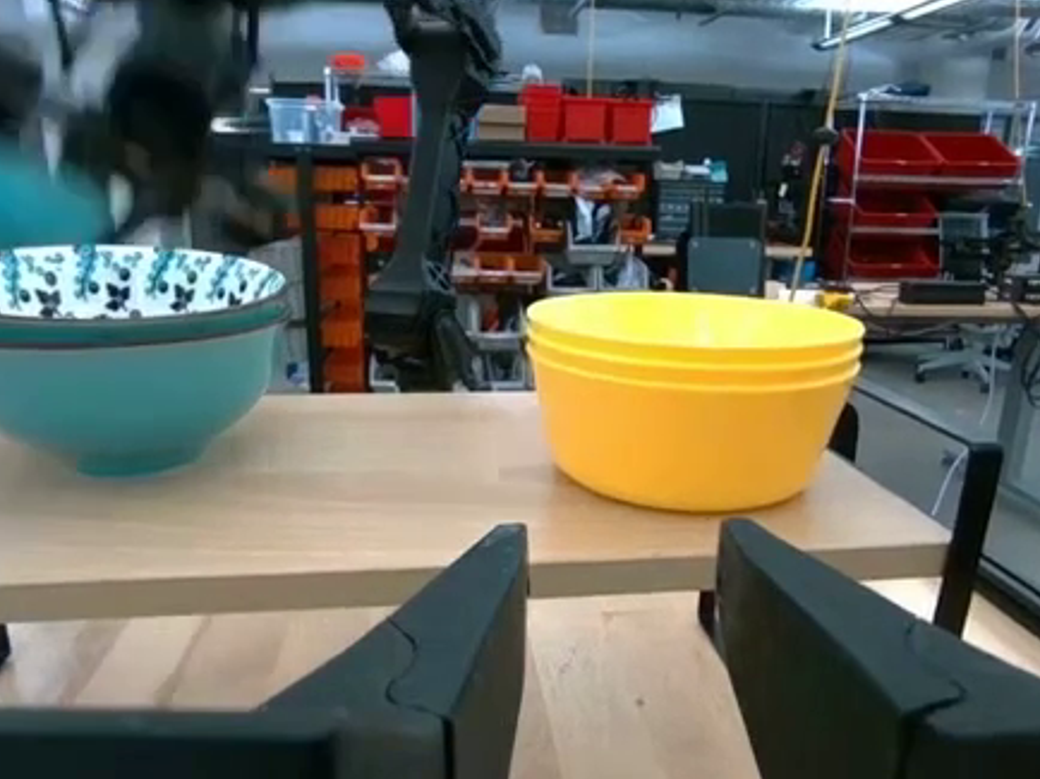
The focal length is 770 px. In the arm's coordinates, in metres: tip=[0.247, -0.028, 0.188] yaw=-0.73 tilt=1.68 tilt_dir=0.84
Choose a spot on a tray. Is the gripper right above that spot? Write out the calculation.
Tray: at (346, 511)
Spot straight below the gripper: below the picture
Offset right in the picture ≈ -0.075 m
Offset up in the picture ≈ 0.141 m
Picture right, in the arm's axes = (cos(yaw), sin(yaw)) = (cos(-0.73), sin(-0.73)) = (0.745, -0.667)
Picture up, in the arm's axes = (-sin(yaw), cos(yaw)) = (0.667, 0.745)
Move = offset right * picture right + offset up * picture up = -0.075 * (0.745, -0.667) + 0.141 * (0.667, 0.745) = (0.038, 0.155) m
Goal = tip + move = (0.247, -0.028) + (0.038, 0.155) = (0.285, 0.127) m
Distance to move = sqrt(0.038^2 + 0.155^2) = 0.160 m
Lined up (within 0.02 m)? 0.160 >= 0.02, so no
